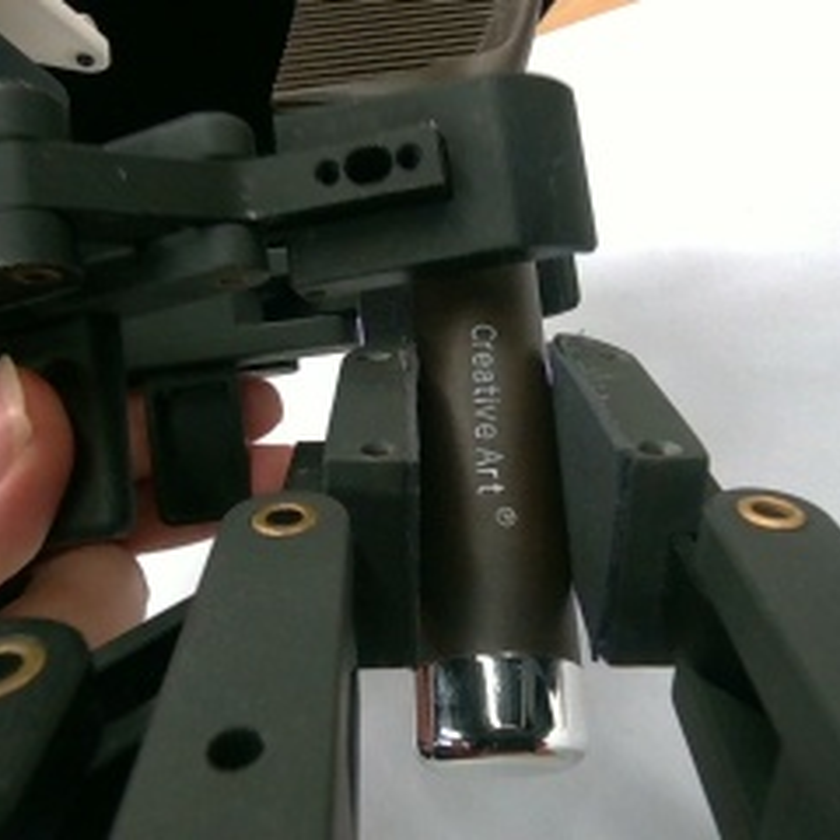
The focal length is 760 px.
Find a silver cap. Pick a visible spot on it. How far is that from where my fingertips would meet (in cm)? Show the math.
Where the fingertips would meet: pixel (489, 463), depth ≈ 11.2 cm
Silver cap: pixel (498, 715), depth ≈ 8.2 cm
Forward = object depth − fingertip depth = 8.2 − 11.2 = -3.0 cm
Right of the fingertips ≈ -0.1 cm
Down from the fingertips ≈ 2.5 cm
Straight-line distance = √(forward² + right² + down²) = √((-3.0)² + (-0.1)² + 2.5²) = 3.9 cm
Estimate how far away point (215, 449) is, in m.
0.152
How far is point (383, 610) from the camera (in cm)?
7.9
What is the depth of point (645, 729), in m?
0.160
